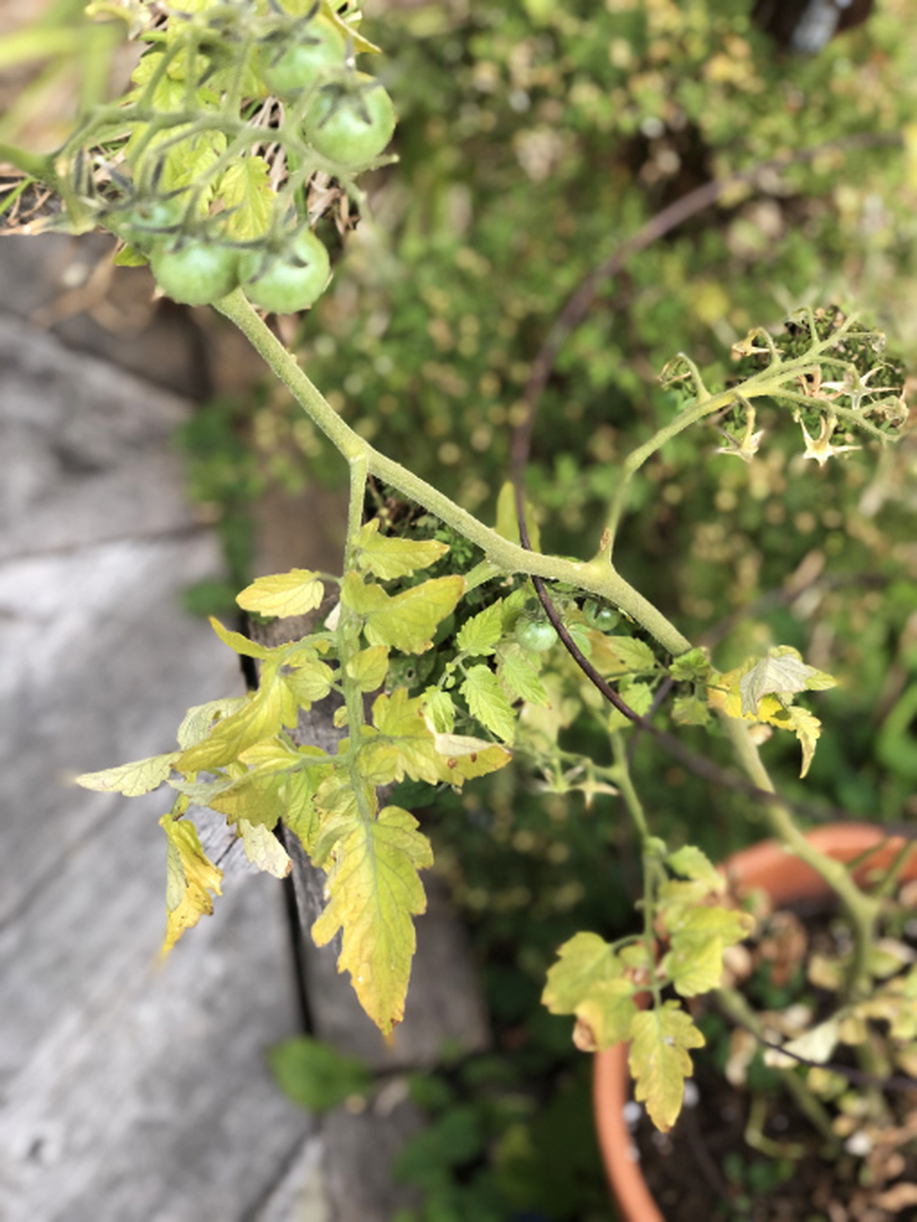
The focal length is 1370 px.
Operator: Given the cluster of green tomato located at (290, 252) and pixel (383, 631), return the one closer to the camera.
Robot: the cluster of green tomato located at (290, 252)
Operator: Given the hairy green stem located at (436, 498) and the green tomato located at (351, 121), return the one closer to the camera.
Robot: the green tomato
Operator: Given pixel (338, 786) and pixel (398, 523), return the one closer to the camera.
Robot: pixel (338, 786)
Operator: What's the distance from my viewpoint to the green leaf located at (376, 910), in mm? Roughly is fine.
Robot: 367 millimeters
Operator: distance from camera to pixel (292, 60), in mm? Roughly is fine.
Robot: 320 millimeters
